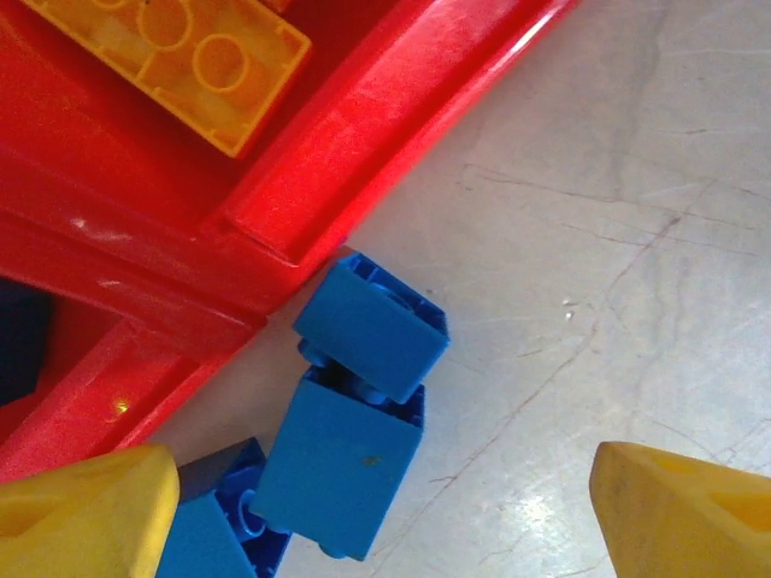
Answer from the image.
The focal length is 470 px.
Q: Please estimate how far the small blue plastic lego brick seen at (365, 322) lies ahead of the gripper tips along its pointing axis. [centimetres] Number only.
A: 2.5
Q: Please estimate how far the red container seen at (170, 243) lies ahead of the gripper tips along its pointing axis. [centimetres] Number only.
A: 1.2
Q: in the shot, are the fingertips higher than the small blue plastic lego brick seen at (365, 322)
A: no
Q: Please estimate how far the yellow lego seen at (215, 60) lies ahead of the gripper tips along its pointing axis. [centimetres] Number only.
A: 4.9
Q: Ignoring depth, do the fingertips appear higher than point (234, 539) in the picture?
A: yes
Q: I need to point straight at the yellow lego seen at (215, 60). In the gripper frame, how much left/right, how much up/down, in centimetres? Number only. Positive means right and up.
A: [-3.7, 7.3]
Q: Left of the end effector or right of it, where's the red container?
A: left
